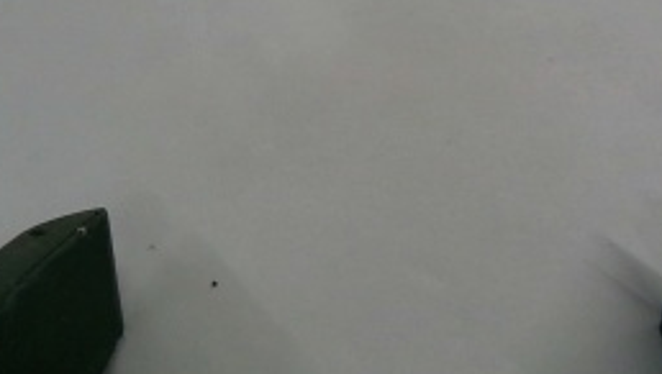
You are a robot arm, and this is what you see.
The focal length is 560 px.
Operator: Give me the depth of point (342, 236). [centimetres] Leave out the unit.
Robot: 10.3
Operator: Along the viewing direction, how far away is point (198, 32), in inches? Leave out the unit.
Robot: 5.0
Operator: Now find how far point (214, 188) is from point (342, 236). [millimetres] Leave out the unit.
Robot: 27
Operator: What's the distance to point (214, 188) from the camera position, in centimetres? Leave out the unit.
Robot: 10.8
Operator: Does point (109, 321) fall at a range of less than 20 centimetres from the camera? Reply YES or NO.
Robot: YES
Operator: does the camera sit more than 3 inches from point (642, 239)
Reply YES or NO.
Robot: YES
